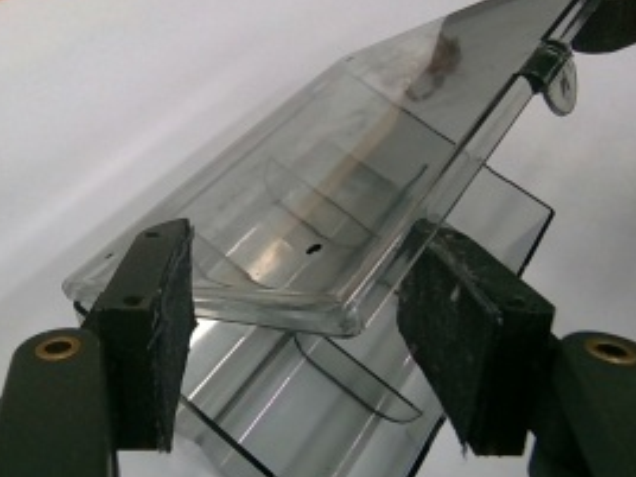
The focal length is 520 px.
### In this picture, how far from the camera is point <131, 62>? In mm, please. Format: JSON
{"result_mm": 299}

### need distance point <580, 29> to point <131, 62>
In mm, please. Format: JSON
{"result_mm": 231}

### Depth estimate for point <86, 27>, please. In mm, please. Format: JSON
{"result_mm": 305}

### How far is point <632, 124> from where the picture was taken? In mm, please. Format: JSON
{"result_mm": 403}

